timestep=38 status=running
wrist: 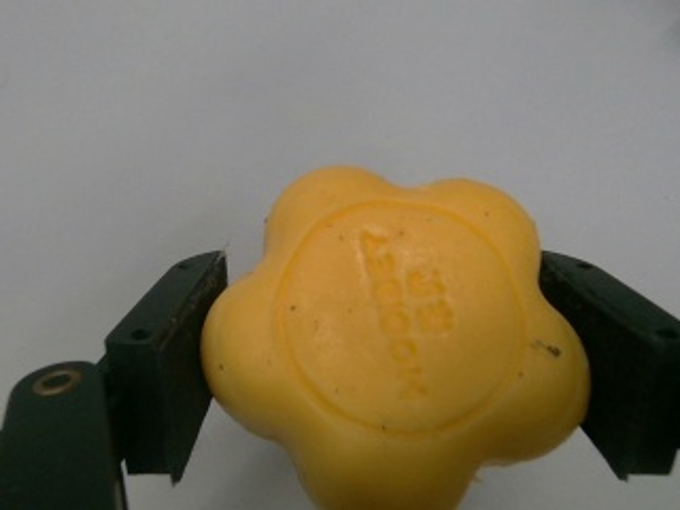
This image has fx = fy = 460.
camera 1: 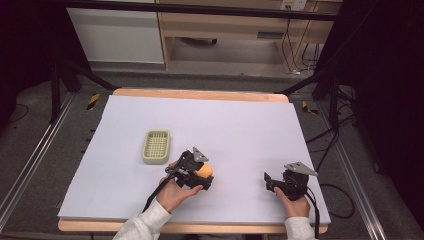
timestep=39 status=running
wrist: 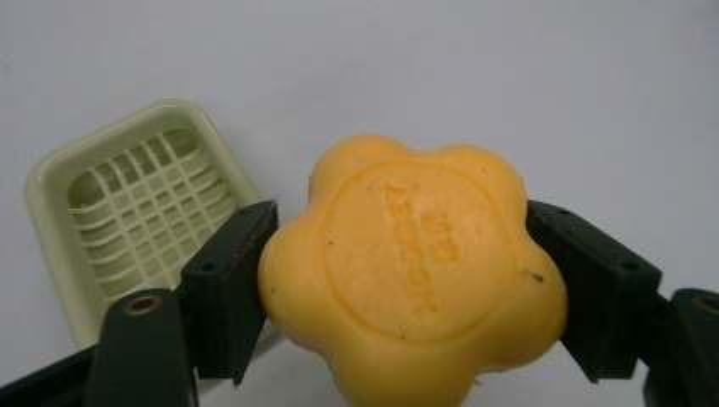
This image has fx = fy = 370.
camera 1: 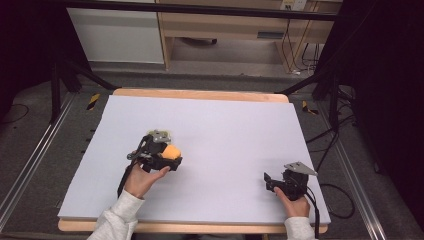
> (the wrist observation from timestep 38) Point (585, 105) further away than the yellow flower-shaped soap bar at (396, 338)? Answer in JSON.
{"estimate": true}
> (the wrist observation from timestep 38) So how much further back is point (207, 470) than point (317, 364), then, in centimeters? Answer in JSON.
{"estimate_cm": 6.6}
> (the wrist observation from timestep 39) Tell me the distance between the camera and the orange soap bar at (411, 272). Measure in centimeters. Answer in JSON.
{"estimate_cm": 6.6}
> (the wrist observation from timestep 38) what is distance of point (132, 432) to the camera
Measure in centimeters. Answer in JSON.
{"estimate_cm": 6.8}
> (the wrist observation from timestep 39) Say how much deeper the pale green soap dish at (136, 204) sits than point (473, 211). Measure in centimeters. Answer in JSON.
{"estimate_cm": 10.7}
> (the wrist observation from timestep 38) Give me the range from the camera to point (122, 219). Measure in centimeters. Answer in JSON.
{"estimate_cm": 16.0}
